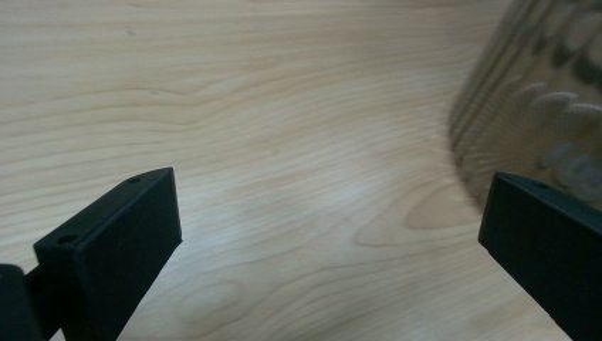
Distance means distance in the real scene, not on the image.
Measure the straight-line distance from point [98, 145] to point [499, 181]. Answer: 0.173 m
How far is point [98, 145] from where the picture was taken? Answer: 0.155 m
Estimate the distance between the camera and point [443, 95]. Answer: 0.217 m
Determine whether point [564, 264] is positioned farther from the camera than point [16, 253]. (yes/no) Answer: no
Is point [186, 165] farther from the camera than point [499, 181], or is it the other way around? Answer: point [186, 165]
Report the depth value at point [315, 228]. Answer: 0.143 m
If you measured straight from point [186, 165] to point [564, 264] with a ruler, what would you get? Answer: 0.146 m
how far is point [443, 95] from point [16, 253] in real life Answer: 0.248 m
